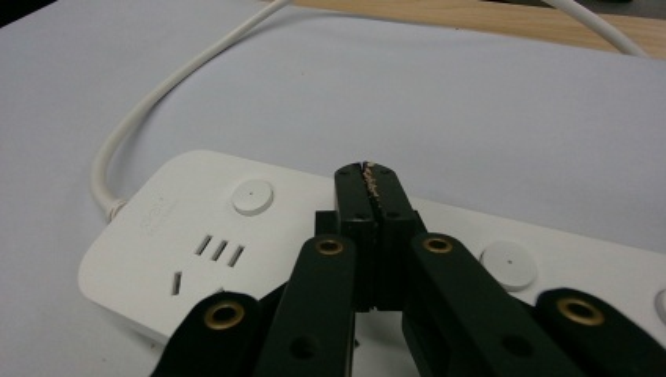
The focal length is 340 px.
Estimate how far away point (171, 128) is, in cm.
20.6
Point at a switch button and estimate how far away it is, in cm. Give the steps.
Location: (253, 197)
Endpoints: (238, 211), (268, 181)
Size in the image = √((268 − 238)² + (211 − 181)²) = 42 px
Physical size ≈ 1.5 cm
Distance = focal length × physical size / size in the image = 340 × 1.5 / 42 = 12.1 cm
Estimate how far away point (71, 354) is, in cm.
12.2
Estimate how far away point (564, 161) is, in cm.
15.6
